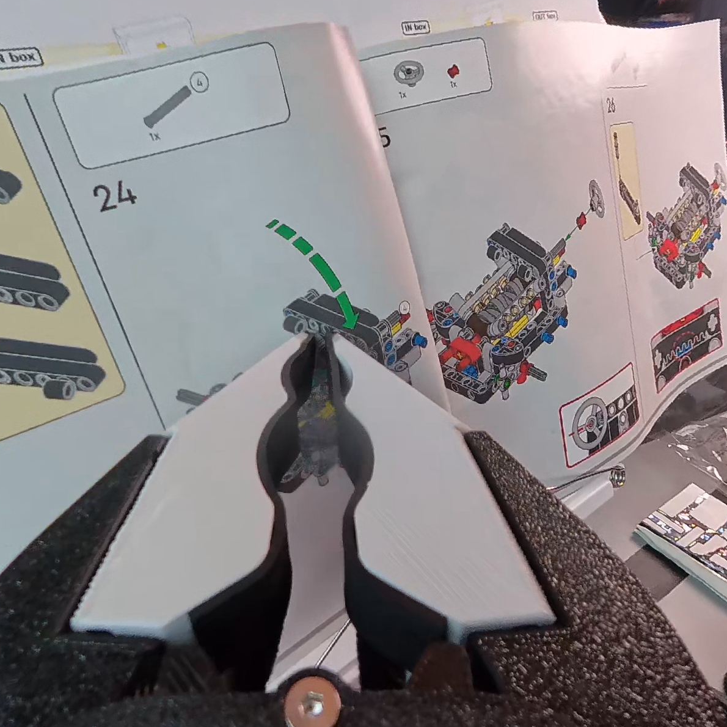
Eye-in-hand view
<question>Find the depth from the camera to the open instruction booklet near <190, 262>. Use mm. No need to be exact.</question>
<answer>133 mm.</answer>
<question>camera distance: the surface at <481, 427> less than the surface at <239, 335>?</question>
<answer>No.</answer>
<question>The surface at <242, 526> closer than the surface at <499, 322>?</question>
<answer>Yes.</answer>
